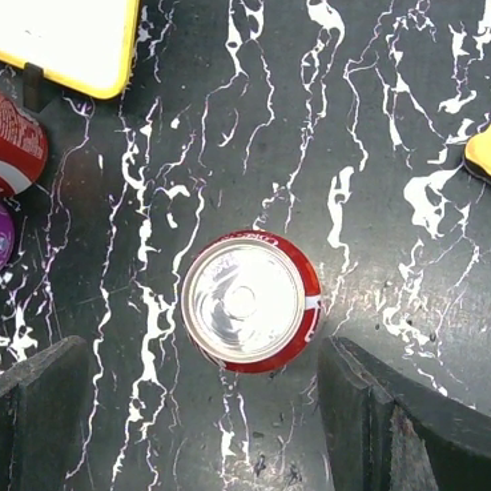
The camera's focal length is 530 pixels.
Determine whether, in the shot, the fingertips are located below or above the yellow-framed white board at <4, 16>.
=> Below.
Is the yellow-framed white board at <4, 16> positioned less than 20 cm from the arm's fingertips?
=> No.
